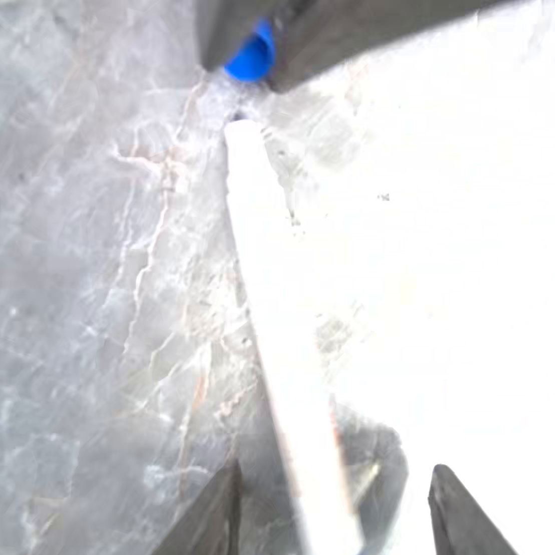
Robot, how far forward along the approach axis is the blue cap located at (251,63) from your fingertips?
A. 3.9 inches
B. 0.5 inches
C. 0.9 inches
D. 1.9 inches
D
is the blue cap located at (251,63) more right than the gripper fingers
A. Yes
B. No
B
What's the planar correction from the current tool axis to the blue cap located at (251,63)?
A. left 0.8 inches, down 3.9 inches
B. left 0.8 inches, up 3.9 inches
B
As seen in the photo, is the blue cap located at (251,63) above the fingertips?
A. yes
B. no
A
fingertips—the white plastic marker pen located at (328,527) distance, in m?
0.012 metres.
